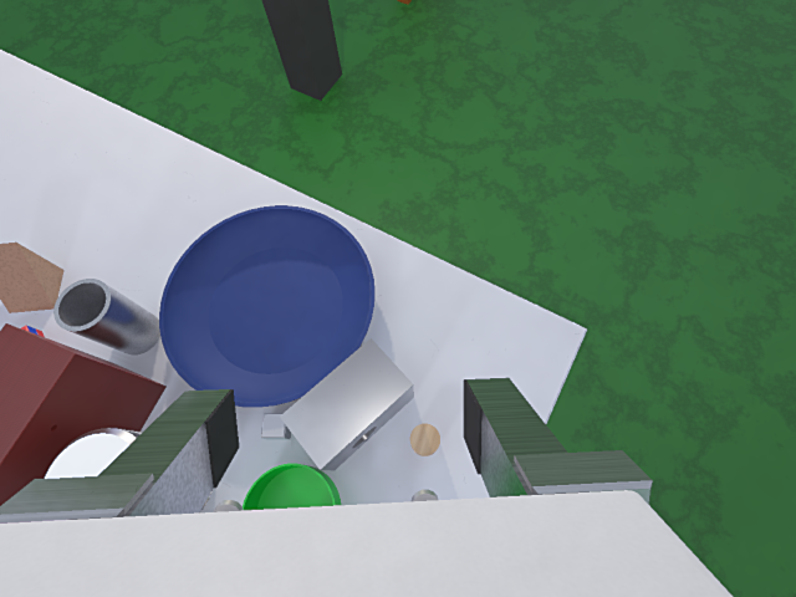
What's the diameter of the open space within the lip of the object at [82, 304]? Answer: 1.6 inches.
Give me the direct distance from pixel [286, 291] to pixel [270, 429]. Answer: 5.6 inches.
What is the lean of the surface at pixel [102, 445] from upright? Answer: 90 degrees.
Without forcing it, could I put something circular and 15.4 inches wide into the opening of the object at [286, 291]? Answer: No.
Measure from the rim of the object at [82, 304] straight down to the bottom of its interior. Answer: 3.1 inches.
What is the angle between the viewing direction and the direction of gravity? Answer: 22 degrees.
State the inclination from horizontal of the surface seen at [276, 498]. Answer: 0 degrees.
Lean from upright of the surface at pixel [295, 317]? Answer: 90 degrees.
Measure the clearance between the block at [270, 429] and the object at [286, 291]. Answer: 0.3 inches.
